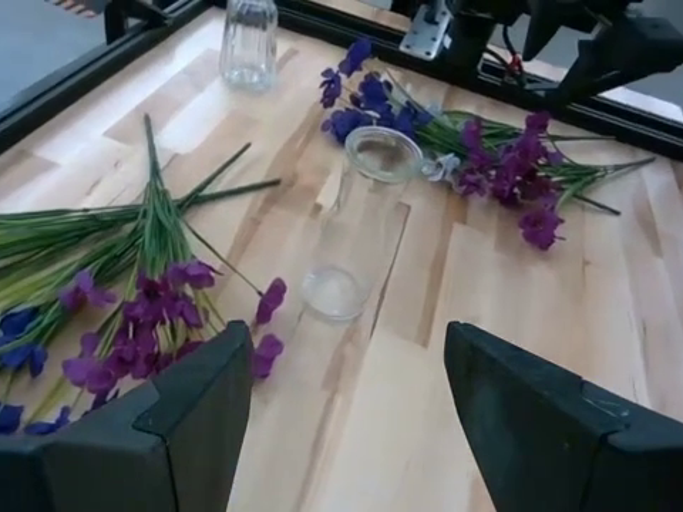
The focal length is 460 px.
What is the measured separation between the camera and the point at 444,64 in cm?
64.2

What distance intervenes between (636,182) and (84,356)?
62.6cm

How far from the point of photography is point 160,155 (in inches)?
17.00

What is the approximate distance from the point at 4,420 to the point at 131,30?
1.563 feet

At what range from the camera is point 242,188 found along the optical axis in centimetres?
42.3

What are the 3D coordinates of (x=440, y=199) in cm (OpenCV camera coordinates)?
(10.0, -5.7, 48.0)

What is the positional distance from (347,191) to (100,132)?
295 millimetres

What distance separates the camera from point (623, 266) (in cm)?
47.6

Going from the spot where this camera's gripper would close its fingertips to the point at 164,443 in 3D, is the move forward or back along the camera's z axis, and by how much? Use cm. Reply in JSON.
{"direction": "back", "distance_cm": 5.4}

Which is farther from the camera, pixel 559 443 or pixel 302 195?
pixel 302 195

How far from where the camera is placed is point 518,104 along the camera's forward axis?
650 mm

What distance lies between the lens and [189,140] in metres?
0.455

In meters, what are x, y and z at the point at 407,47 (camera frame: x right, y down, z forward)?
(0.091, -0.293, 0.656)

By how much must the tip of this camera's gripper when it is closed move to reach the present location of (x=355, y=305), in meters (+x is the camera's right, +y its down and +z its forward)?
(0.008, 0.019, 0.260)

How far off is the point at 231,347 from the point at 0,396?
0.263 m

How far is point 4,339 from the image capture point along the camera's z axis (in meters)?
0.264

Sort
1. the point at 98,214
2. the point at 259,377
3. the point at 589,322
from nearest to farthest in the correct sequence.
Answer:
the point at 259,377
the point at 98,214
the point at 589,322

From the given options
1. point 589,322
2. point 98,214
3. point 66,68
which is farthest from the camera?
point 66,68

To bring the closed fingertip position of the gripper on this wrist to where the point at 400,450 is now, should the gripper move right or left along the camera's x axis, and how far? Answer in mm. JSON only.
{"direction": "right", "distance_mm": 36}

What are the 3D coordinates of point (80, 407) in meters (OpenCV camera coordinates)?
(-0.159, 0.092, 0.268)

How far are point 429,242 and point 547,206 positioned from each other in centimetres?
12.8

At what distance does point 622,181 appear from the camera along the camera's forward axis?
58.3 cm

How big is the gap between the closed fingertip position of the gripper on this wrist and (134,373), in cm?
19.2

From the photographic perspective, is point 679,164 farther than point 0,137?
Yes

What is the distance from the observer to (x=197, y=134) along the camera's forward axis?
0.464 m

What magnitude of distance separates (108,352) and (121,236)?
0.391 feet

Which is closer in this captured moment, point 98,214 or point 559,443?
point 559,443
